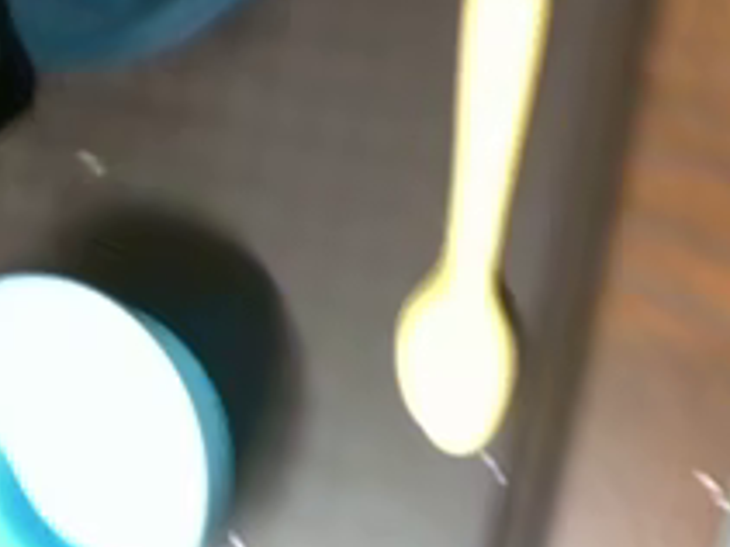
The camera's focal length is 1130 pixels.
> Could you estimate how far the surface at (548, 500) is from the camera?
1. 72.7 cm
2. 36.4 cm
2.
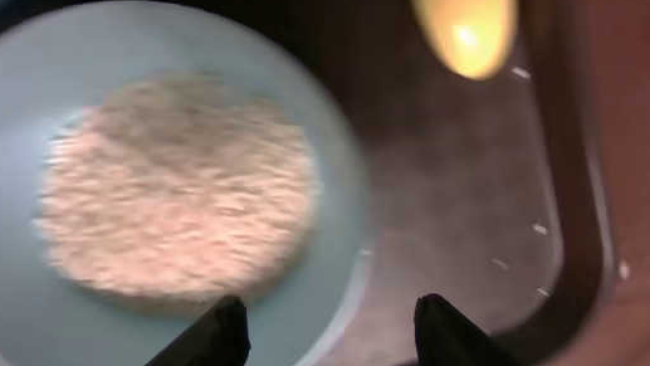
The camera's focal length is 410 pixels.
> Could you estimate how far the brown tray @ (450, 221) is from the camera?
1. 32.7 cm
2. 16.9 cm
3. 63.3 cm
2.
